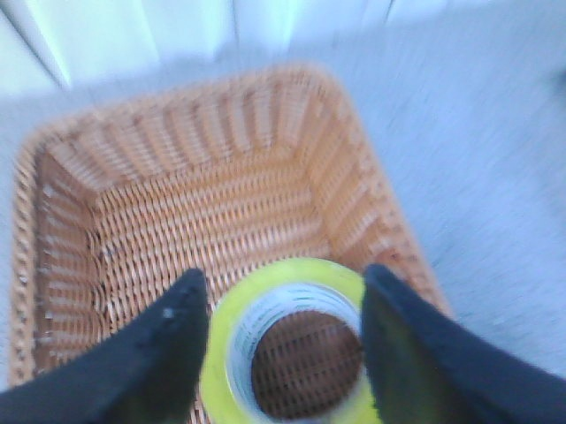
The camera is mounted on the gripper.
| wrist cam up-down from the gripper axis to the tape at column 288, row 349 (m) | 0.124 down |
| the brown basket at column 212, row 193 approach depth from fingertips (m) | 0.230 |
| the tape at column 288, row 349 left-right offset from the fingertips (m) | 0.006 right |
| gripper approach distance the tape at column 288, row 349 (m) | 0.136 |
